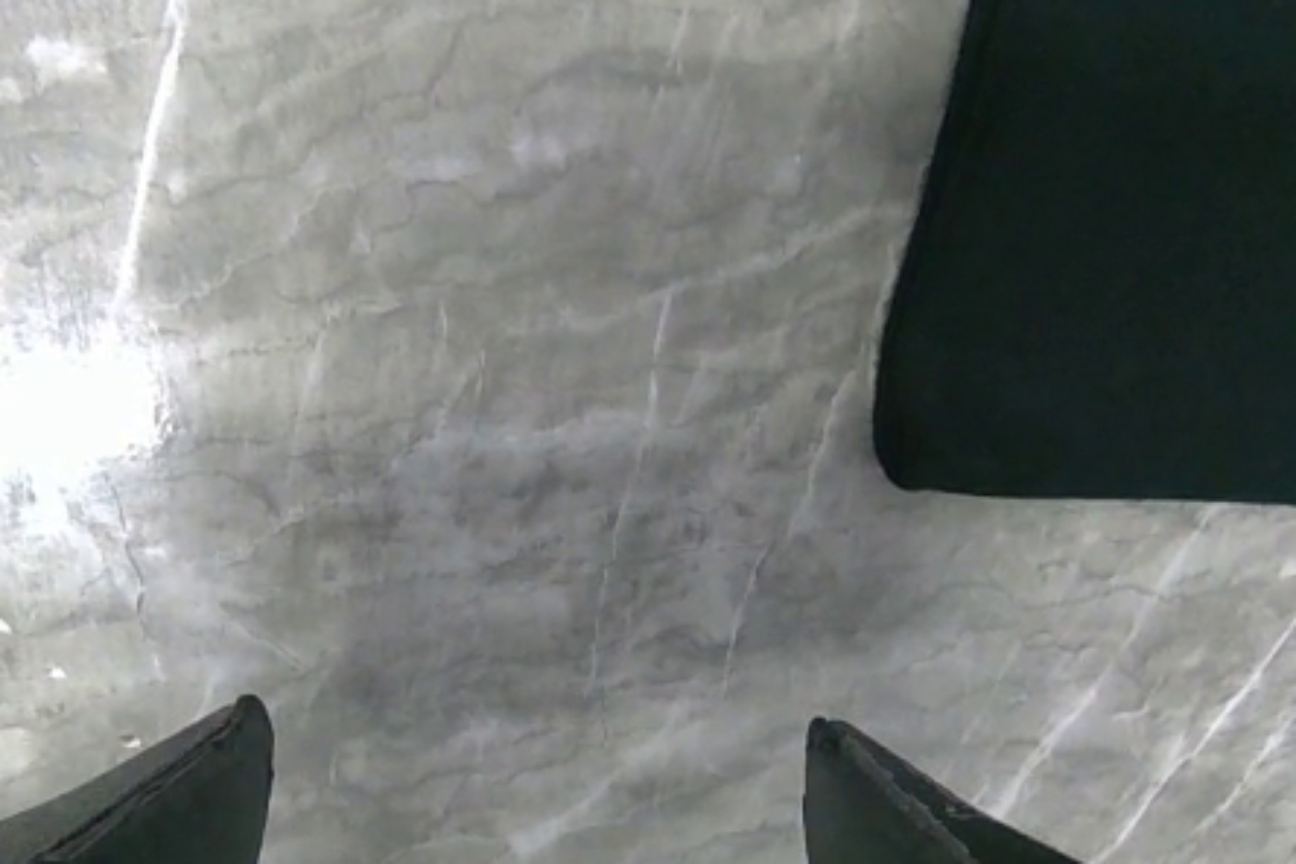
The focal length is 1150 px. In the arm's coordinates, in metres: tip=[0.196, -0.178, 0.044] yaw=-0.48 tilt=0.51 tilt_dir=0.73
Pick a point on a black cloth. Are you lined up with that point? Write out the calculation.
Black cloth: pixel (1209, 267)
Going straight down, the gripper lands at: (499, 622)
Gap right in the image ~ 0.107 m
Gap up in the image ~ 0.056 m
Image right, in the arm's axes = (cos(yaw), sin(yaw)) = (cos(-0.48), sin(-0.48)) = (0.887, -0.462)
Image up, in the arm's axes = (-sin(yaw), cos(yaw)) = (0.462, 0.887)
Move = gap right * image right + gap up * image up = 0.107 * (0.887, -0.462) + 0.056 * (0.462, 0.887) = (0.121, 0.000) m
New position = tip + move = (0.196, -0.178) + (0.121, 0.000) = (0.317, -0.178) m
Length of the move = sqrt(0.121**2 + 0.000**2) = 0.121 m
Lined up (within 0.02 m)? 0.121 >= 0.02, so no
